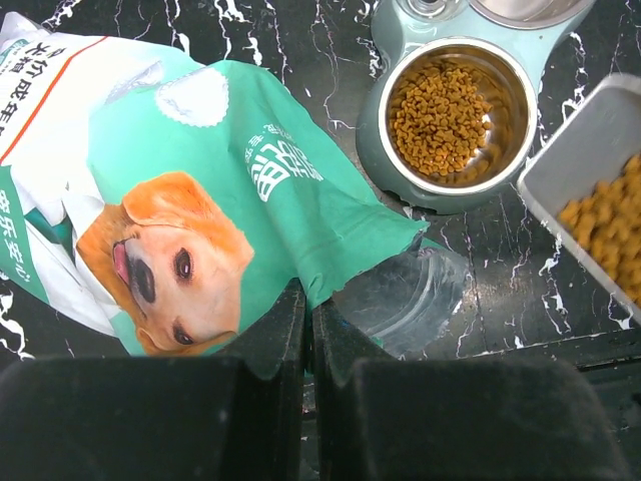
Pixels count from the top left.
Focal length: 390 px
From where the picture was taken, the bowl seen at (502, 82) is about 34.0 centimetres away.
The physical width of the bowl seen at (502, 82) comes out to 13.3 centimetres.
